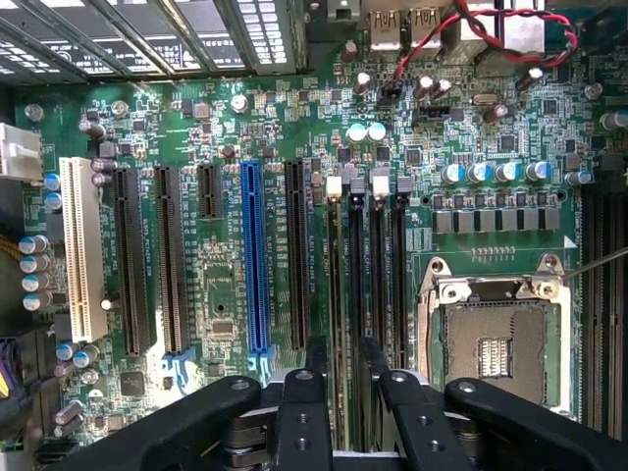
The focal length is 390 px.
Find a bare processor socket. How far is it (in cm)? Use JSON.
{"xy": [495, 343], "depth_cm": 19.2}
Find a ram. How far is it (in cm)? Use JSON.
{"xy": [335, 294], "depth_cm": 19.1}
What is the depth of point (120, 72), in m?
0.180
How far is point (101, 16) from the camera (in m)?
0.131
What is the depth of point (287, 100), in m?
0.188
